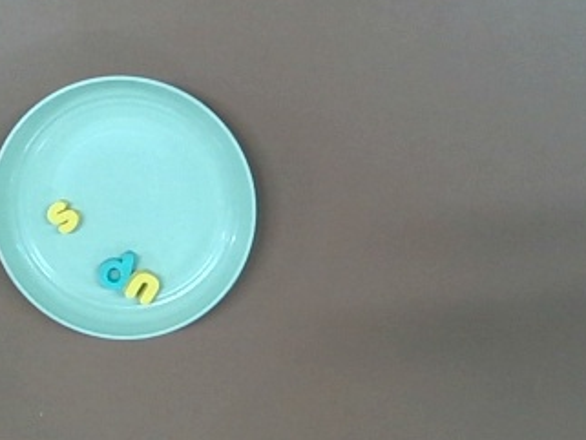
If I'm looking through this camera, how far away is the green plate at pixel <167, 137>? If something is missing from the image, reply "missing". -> Approx. 52.4 centimetres.
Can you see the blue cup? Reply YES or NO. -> NO.
